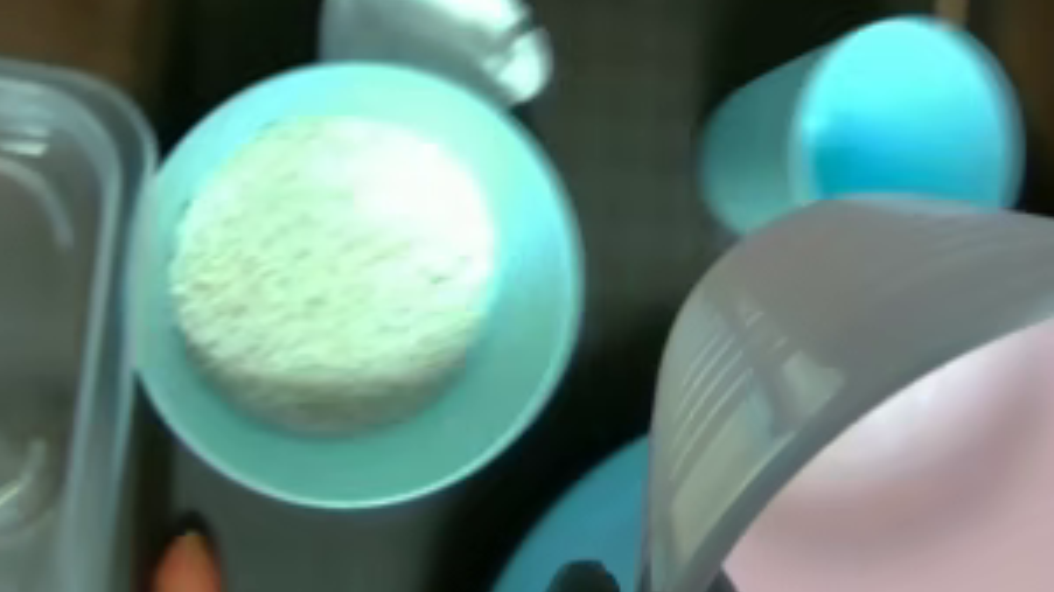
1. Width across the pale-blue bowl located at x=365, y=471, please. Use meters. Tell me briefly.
0.121 m
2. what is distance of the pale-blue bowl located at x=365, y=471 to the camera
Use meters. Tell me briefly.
Maybe 0.322 m.
